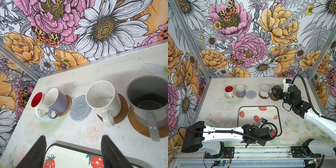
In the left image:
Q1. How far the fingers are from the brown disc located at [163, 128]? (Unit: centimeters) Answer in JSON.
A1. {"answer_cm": 28.3}

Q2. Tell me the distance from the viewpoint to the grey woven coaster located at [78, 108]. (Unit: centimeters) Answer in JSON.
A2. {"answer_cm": 44.0}

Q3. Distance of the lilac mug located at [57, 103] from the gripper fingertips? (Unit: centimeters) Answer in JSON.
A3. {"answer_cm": 33.8}

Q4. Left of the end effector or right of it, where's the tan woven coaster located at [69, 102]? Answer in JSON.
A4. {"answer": "left"}

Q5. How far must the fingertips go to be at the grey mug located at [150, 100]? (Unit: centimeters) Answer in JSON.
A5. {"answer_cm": 29.7}

